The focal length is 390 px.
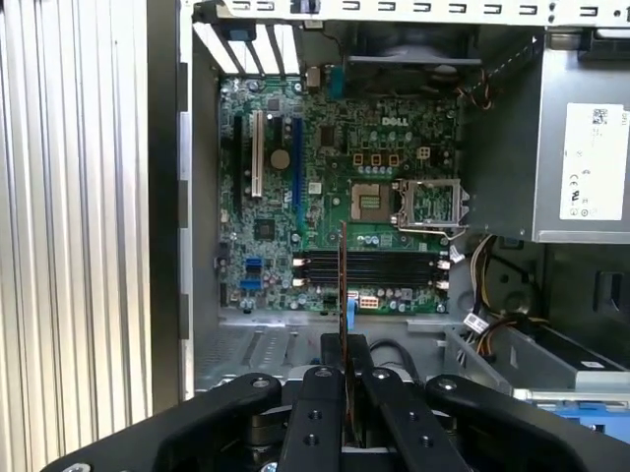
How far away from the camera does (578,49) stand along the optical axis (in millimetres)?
255

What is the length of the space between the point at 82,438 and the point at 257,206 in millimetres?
347

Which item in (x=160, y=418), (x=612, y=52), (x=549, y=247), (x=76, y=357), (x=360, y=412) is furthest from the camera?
(x=76, y=357)

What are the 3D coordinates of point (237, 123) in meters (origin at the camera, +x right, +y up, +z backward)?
(-0.079, 0.119, -0.394)

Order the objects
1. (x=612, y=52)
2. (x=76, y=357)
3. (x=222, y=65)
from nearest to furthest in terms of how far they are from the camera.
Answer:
(x=612, y=52) < (x=222, y=65) < (x=76, y=357)

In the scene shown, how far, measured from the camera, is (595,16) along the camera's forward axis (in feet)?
0.789

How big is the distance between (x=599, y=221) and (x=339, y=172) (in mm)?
229

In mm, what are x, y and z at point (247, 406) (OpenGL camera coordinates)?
(-18, -44, -101)

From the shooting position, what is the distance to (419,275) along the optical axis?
0.409 metres

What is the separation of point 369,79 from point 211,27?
12.6 centimetres

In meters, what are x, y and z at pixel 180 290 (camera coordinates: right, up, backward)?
(-0.092, -0.034, -0.264)

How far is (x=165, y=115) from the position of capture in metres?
0.249

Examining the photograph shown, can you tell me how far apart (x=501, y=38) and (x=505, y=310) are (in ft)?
0.920

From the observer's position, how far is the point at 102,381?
1.466 ft

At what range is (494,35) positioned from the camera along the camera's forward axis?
0.266 meters

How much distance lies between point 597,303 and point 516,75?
17.8cm

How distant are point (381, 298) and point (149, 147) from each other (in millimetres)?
272

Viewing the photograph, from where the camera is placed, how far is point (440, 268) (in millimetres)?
404

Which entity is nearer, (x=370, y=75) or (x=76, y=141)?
(x=370, y=75)

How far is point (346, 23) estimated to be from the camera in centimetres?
25.9

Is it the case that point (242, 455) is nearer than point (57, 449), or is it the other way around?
point (242, 455)

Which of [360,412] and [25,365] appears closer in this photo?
[360,412]

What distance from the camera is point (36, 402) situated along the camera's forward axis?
1.481 feet
